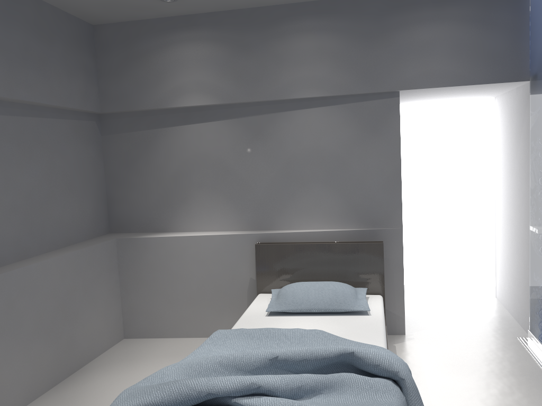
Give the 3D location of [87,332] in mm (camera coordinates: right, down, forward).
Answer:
(-1434, 1009, 3661)

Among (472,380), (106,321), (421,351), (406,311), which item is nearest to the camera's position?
(472,380)

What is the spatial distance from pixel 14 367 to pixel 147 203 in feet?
5.69

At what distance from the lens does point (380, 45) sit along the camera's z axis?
12.1 feet

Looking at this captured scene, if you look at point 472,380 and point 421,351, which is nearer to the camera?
point 472,380

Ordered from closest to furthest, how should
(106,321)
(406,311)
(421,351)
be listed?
(421,351), (106,321), (406,311)

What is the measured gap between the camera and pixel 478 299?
15.5 feet

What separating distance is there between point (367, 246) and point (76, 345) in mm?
2345

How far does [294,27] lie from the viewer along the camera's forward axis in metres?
3.78

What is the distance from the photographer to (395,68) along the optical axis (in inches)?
145

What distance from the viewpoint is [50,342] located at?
3.28 metres

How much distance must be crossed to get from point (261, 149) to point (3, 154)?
1918 mm

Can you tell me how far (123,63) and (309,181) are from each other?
1.91 metres

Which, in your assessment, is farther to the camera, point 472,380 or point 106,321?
point 106,321

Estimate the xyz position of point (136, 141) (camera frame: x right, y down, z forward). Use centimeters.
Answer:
(-121, -55, 423)

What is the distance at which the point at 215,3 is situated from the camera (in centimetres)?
367

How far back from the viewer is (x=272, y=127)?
3957 millimetres

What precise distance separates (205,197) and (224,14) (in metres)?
1.54

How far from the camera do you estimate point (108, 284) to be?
3.94 m

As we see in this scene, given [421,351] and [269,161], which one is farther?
[269,161]

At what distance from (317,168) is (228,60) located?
1.16 meters

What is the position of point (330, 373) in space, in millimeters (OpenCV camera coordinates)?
(289, 835, 2297)

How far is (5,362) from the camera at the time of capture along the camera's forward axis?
2.90 metres
